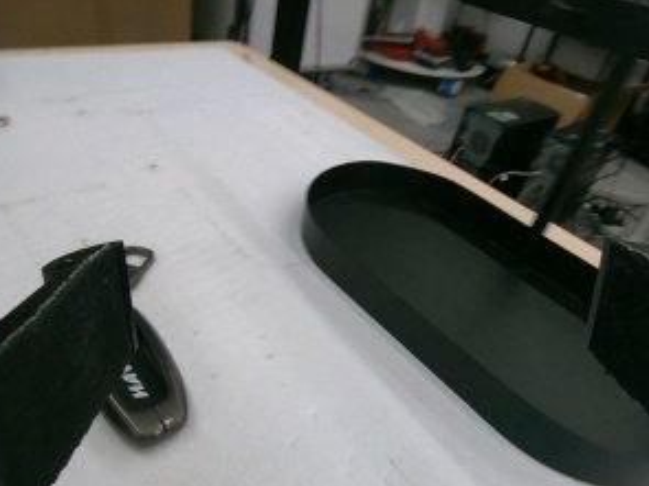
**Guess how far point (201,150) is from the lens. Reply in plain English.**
It's 44.6 centimetres away.

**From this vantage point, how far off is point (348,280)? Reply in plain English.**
Looks like 31.5 centimetres.

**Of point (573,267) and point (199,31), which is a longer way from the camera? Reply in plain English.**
Point (199,31) is more distant.

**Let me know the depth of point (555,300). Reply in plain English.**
Point (555,300) sits about 35.8 centimetres away.

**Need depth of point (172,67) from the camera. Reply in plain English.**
Depth: 62.7 centimetres.

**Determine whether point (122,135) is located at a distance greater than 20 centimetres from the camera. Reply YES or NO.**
YES.

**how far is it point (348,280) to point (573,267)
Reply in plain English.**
~17.3 centimetres

